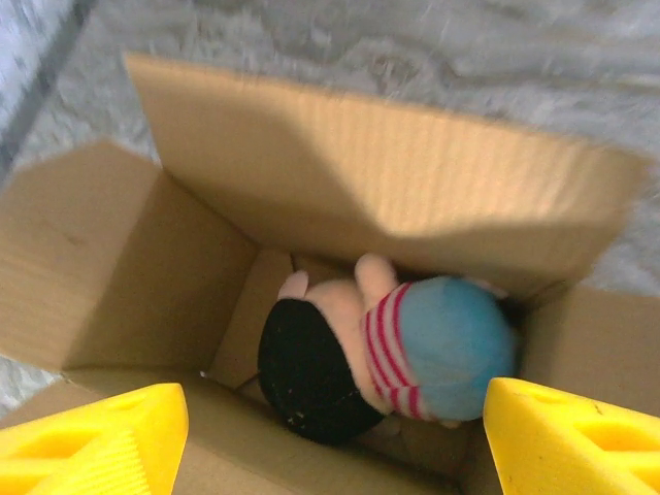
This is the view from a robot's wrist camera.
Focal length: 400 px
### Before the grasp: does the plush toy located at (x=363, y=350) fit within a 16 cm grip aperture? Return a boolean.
True

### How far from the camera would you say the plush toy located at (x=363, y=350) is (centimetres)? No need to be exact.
25 cm from the camera.

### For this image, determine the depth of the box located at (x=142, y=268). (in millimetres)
Close to 247 mm.

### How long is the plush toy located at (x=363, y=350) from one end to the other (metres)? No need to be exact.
0.16 m or so.

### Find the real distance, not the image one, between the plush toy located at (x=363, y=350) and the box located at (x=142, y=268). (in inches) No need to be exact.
Close to 6 in.

